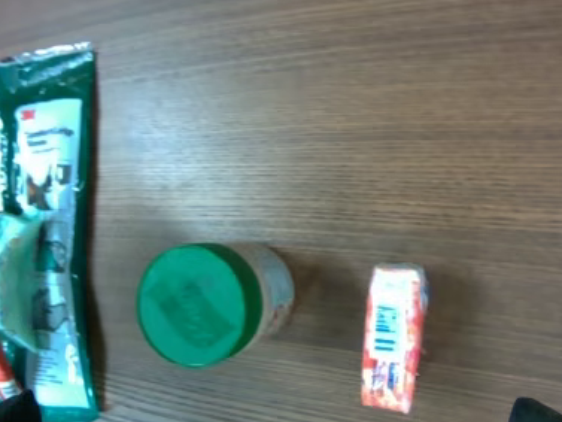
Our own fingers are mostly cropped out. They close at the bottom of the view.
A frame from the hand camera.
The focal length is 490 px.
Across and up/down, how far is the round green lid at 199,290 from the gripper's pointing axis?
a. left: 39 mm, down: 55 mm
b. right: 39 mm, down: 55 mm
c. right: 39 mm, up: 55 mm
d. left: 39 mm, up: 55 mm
a. left: 39 mm, down: 55 mm
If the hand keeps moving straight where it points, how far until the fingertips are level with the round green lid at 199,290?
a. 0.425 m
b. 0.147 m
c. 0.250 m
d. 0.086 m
b. 0.147 m
